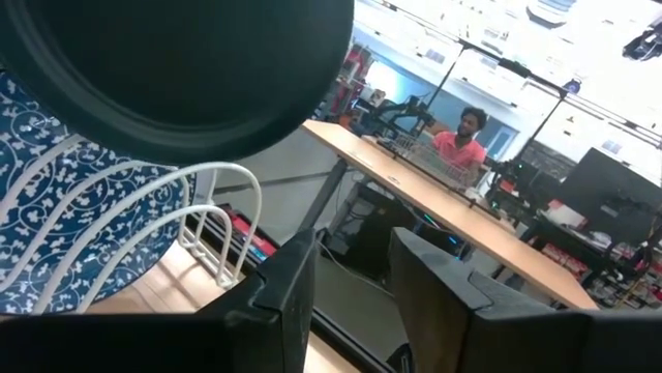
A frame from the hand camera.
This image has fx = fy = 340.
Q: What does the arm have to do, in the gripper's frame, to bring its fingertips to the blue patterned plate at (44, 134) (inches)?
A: left 7.7 inches / up 0.4 inches / forward 4.6 inches
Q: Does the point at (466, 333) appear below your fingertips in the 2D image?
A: yes
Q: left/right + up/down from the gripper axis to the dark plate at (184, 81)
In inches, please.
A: left 3.9 inches / up 1.7 inches
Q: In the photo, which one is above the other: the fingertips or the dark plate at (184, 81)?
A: the dark plate at (184, 81)
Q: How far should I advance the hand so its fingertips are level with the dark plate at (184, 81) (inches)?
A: about 4.7 inches
